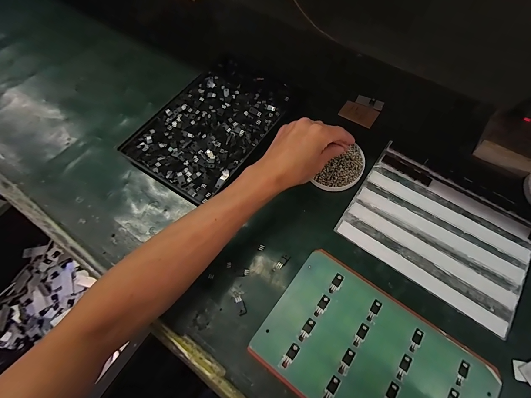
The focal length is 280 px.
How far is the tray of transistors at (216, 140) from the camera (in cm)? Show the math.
Endpoints: (255, 69), (159, 182)
Real size ≈ 26.4 cm
Size in pixels = √((255 − 159)² + (182 − 69)²) = 148 px
Depth = focal length × real size ÷ size in pixels = 280 × 26.4 ÷ 148 = 49.9 cm
